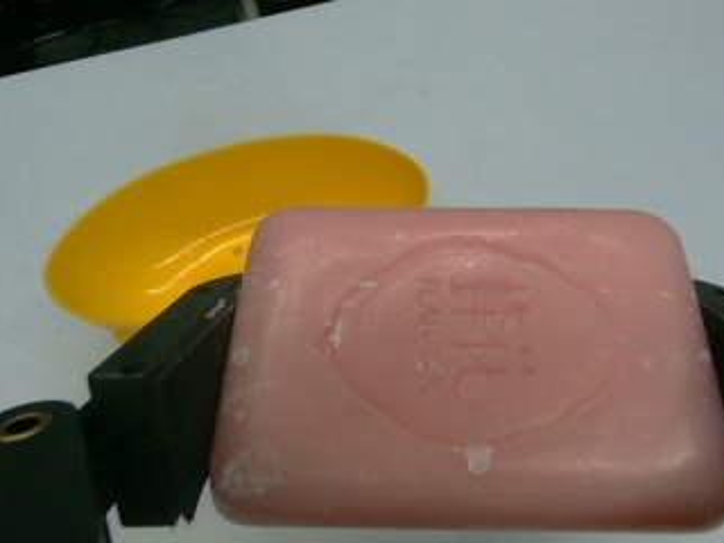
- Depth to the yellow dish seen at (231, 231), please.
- About 7.9in
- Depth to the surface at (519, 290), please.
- About 2.9in
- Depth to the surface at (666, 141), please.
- About 10.0in
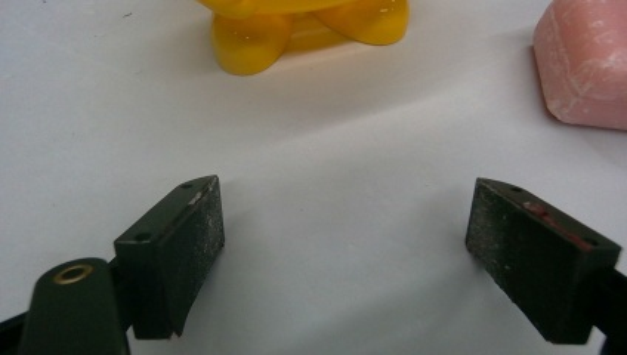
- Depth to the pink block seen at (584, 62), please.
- About 4.2in
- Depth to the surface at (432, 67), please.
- About 5.4in
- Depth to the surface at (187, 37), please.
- About 5.8in
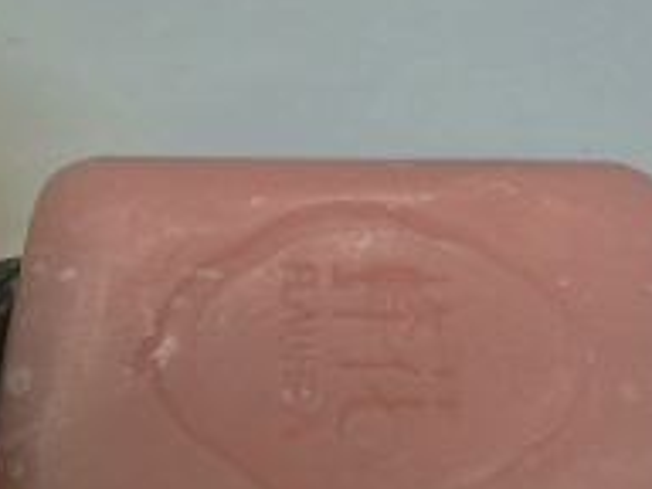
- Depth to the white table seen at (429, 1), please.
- About 8.7in
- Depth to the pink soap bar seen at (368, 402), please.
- About 2.8in
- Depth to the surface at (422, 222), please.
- About 3.2in
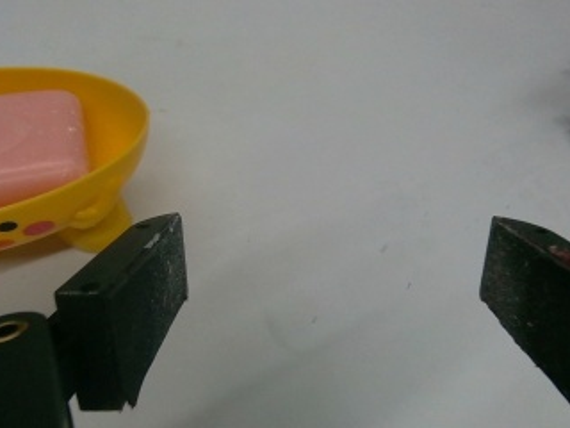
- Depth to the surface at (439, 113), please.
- About 10.5in
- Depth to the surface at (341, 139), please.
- About 9.5in
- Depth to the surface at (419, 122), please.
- About 10.2in
